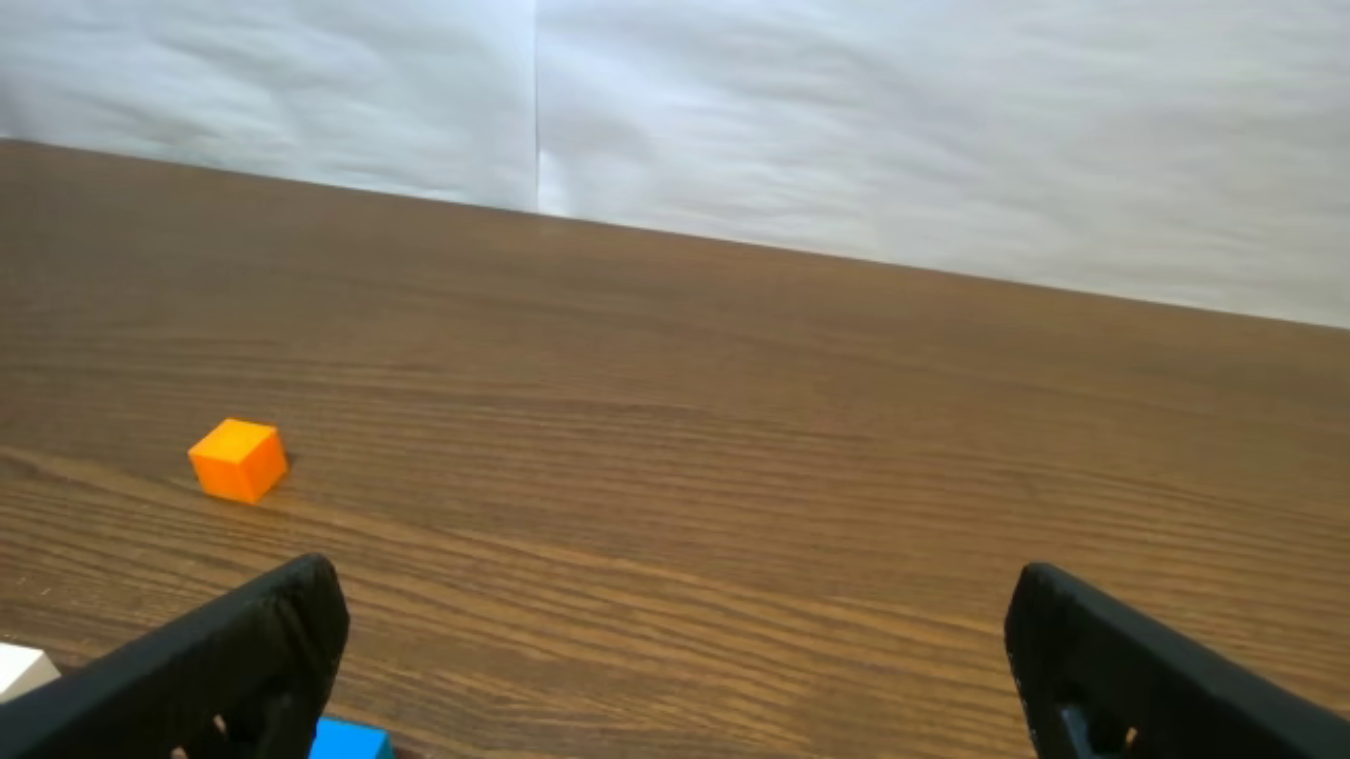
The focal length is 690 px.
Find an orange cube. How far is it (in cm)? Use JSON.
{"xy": [237, 456], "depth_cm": 31.7}
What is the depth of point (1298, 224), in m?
0.550
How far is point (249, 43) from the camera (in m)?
0.606
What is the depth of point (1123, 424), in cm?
44.0
